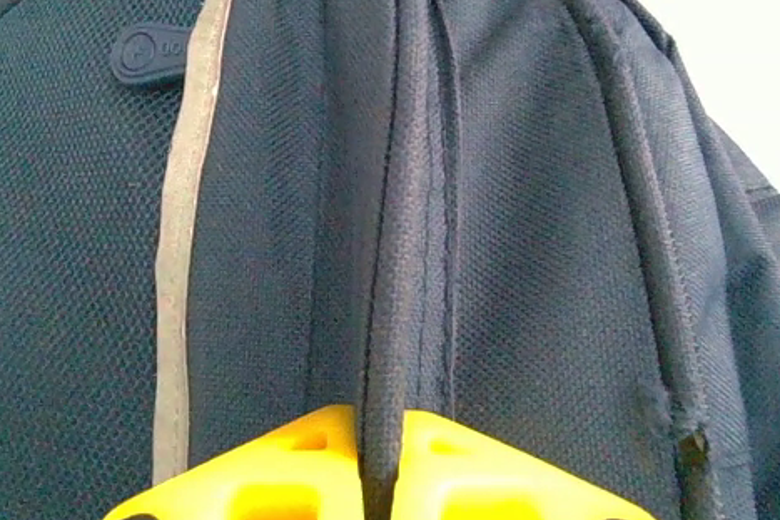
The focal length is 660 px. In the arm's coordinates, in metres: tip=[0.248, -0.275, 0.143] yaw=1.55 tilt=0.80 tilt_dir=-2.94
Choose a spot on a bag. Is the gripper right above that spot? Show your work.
Bag: at (420, 171)
Where the gripper would land: (398, 446)
Error right in the picture ~ 0.007 m
Error up in the picture ~ 0.038 m
Picture right, in the arm's axes = (cos(yaw), sin(yaw)) = (cos(1.55), sin(1.55)) = (0.021, 1.000)
Picture up, in the arm's axes = (-sin(yaw), cos(yaw)) = (-1.000, 0.021)
Move = error right * picture right + error up * picture up = 0.007 * (0.021, 1.000) + 0.038 * (-1.000, 0.021) = (-0.038, 0.008) m
Goal = tip + move = (0.248, -0.275) + (-0.038, 0.008) = (0.210, -0.267) m
Distance to move = sqrt((-0.038)**2 + 0.008**2) = 0.039 m
Lined up (within 0.02 m)? 0.039 >= 0.02, so no
